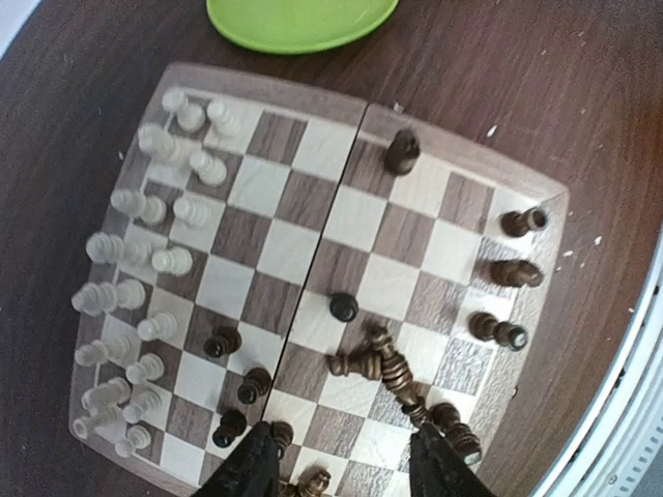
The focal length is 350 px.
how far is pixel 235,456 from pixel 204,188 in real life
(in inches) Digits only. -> 6.3
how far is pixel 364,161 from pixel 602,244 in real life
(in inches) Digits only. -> 7.6
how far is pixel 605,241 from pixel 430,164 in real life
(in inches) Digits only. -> 6.3
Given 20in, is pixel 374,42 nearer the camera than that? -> yep
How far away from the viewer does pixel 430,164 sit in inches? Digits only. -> 7.6
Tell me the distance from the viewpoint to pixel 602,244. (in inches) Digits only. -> 8.5
